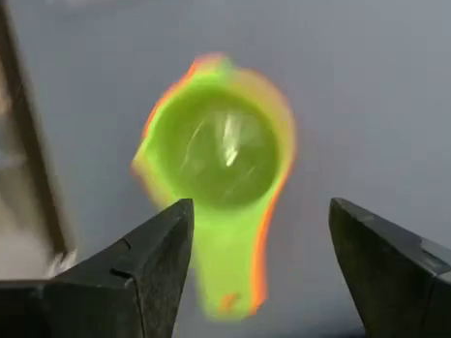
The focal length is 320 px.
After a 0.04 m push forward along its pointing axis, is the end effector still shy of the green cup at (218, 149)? Yes
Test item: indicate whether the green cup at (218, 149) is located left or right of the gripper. left
